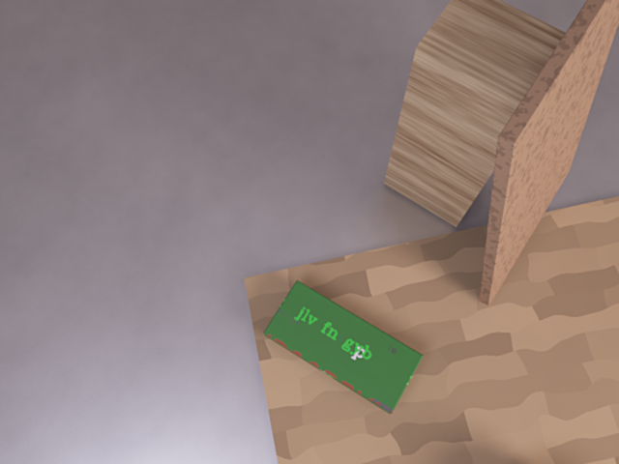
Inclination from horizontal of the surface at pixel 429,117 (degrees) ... 90
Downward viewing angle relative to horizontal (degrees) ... 71
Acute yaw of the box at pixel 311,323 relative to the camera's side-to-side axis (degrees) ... 32
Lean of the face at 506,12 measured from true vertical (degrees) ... 90
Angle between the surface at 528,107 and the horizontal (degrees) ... 14
